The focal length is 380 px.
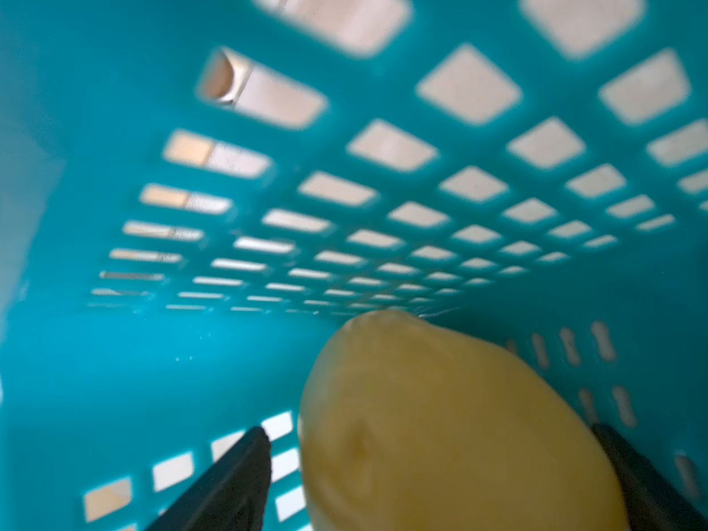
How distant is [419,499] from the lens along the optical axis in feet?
0.244

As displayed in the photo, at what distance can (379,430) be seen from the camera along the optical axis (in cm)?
8.3

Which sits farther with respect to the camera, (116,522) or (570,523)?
(116,522)

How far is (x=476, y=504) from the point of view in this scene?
0.068m

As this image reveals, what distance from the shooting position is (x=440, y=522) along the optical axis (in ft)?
0.233

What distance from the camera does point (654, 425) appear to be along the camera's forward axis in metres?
0.080

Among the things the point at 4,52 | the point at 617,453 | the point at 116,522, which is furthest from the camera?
the point at 116,522

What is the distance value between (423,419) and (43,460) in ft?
0.408

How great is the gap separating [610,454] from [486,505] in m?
0.033

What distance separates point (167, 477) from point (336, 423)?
0.290 feet

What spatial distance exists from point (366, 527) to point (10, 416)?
4.64 inches

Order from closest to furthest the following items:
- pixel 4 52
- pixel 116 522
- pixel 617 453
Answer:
pixel 4 52 → pixel 617 453 → pixel 116 522

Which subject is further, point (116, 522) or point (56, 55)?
point (116, 522)

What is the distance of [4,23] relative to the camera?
48mm

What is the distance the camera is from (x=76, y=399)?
145 millimetres

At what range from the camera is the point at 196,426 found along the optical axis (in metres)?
0.155

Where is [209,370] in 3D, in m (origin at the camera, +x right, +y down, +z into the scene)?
(-0.051, 0.036, 0.158)

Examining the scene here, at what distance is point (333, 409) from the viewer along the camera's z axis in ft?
0.301

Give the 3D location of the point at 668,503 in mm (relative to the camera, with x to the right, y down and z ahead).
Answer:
(56, 40, 62)

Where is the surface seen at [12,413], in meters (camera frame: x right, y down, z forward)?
(-0.098, 0.040, 0.140)

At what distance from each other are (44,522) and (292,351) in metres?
0.080

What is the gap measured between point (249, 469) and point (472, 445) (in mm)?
50

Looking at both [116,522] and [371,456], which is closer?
[371,456]
